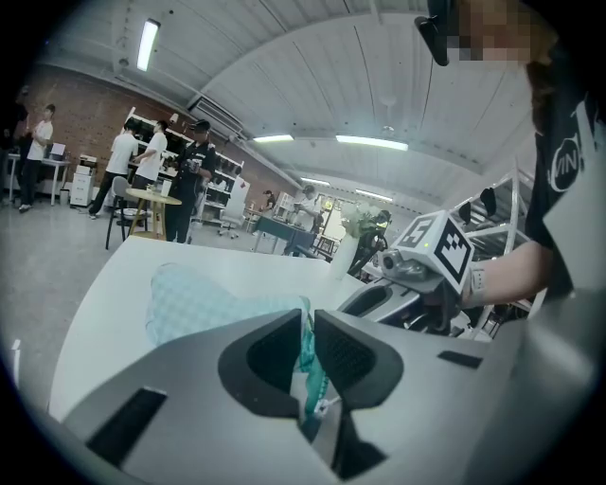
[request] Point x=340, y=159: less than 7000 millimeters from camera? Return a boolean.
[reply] True
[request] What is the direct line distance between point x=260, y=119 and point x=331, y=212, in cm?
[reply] 344.4 centimeters
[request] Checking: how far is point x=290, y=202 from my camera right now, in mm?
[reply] 5080 millimeters
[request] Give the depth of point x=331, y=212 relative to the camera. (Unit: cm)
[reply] 482.4 centimeters
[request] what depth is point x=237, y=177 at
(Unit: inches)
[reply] 143.6 inches
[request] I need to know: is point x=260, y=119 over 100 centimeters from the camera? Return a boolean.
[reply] True
